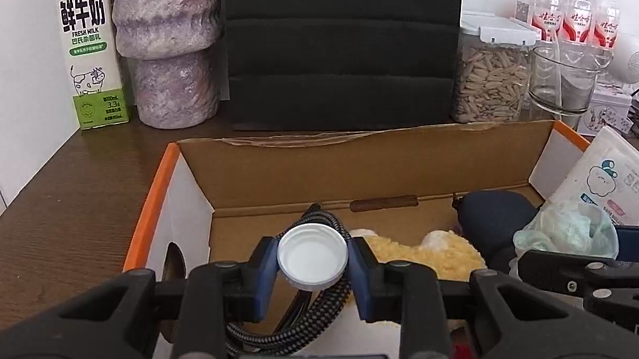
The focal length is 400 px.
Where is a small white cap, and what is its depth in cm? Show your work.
Location: (312, 250)
Edge pixels: (312, 223), (312, 290)
Size in pixels = 290 - 223 = 67 px
Real size ≈ 2.5 cm
Depth = focal length * real size / size in pixels = 400 * 2.5 / 67 = 14.9 cm
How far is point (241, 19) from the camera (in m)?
0.40
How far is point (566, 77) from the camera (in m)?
0.39
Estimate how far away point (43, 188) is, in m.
0.35
